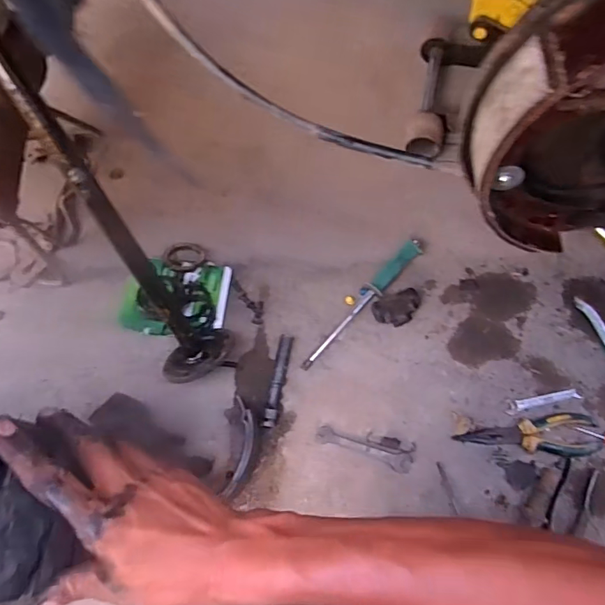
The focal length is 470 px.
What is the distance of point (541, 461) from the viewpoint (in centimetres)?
59.7

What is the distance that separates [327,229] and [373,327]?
0.578ft

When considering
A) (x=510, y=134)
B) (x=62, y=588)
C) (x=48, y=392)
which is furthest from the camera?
(x=48, y=392)

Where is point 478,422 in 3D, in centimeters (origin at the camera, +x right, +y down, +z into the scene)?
(24.8, 16.8, 63.2)

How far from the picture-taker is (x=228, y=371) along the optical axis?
0.697 m

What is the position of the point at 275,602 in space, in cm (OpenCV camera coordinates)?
(-1.5, 18.8, 29.8)

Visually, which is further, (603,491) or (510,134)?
(603,491)

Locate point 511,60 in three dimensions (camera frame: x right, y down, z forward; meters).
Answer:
(0.122, -0.140, 0.260)

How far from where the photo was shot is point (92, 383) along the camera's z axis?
2.346ft

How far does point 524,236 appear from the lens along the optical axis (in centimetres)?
35.9

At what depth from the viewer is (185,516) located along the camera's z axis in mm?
334

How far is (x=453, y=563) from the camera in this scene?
10.49 inches

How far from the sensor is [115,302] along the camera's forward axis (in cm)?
75.3

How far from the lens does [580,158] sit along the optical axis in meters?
0.325

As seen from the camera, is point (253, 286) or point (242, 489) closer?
point (242, 489)

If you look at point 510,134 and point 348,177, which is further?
point 348,177

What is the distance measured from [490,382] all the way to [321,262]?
310mm

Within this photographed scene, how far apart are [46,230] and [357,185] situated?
487 mm

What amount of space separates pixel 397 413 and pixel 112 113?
0.689 metres

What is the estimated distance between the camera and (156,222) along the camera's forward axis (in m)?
0.799

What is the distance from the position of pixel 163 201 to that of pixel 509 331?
59.2 centimetres

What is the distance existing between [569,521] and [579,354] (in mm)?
225

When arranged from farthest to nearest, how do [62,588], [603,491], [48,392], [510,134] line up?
[48,392] → [603,491] → [62,588] → [510,134]
